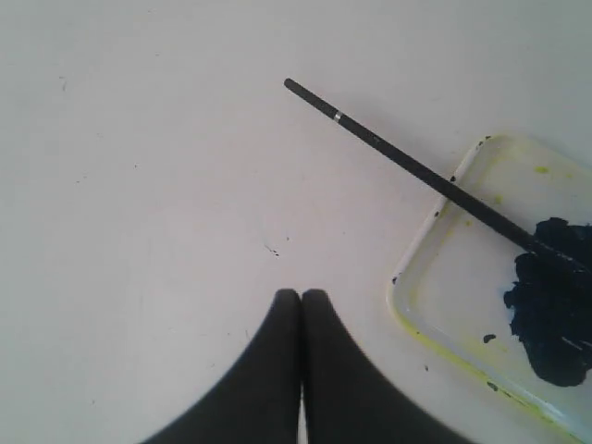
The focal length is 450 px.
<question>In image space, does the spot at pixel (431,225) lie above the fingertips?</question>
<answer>Yes.</answer>
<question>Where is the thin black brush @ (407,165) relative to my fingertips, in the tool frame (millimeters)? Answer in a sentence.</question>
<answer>The TCP reaches the thin black brush @ (407,165) after a tool-frame translation of 90 mm right, 31 mm down and 257 mm forward.</answer>
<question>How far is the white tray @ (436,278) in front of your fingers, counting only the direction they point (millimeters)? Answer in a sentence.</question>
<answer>Along the tool axis, the white tray @ (436,278) sits beyond the tool tip by 223 mm.</answer>
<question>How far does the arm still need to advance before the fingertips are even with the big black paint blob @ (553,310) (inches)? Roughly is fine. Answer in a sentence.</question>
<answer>Only counting the approach direction, the big black paint blob @ (553,310) is forward of the fingertip plane by 8 in.</answer>
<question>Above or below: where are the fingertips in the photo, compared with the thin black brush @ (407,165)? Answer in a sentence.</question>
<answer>In the photo, the fingertips are below the thin black brush @ (407,165).</answer>
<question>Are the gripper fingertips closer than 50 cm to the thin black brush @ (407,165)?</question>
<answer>yes</answer>
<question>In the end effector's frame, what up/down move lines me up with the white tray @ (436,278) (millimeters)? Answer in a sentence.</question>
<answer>For the arm to point straight at the white tray @ (436,278), its up/down shift in gripper coordinates is 116 mm down.</answer>
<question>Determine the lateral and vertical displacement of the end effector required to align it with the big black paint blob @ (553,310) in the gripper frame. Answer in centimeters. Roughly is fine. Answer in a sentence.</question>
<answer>The sideways and vertical offset from the gripper's axis to the big black paint blob @ (553,310) is 20 cm right and 13 cm down.</answer>
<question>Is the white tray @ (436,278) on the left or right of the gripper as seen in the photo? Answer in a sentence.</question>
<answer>To line up with the white tray @ (436,278), the gripper must shift right.</answer>
